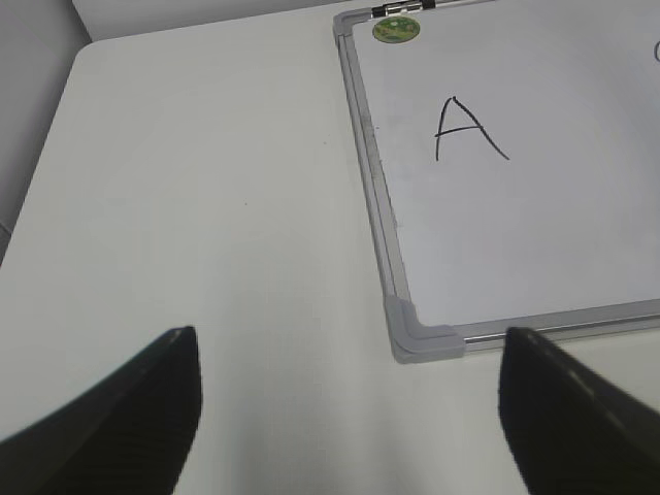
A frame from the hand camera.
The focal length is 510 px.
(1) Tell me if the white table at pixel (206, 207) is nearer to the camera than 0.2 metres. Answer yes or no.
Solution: no
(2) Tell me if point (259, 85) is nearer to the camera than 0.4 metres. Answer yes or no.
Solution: no
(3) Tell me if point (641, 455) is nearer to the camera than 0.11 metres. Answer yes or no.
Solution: yes
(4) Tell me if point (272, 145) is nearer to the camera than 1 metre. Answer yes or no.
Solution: yes
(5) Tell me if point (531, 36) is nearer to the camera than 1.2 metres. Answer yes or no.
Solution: yes
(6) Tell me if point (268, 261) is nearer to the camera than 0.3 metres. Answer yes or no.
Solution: no
